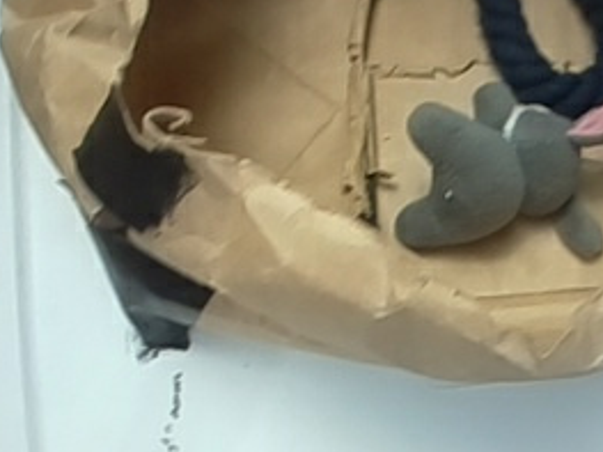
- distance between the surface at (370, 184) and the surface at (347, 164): 0.012 metres
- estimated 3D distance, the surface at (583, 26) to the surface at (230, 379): 0.194 metres
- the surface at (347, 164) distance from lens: 0.293 metres
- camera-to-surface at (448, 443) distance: 0.268 metres
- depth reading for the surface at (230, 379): 0.288 metres
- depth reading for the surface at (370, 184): 0.291 metres
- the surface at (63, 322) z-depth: 0.305 metres
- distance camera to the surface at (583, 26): 0.297 metres
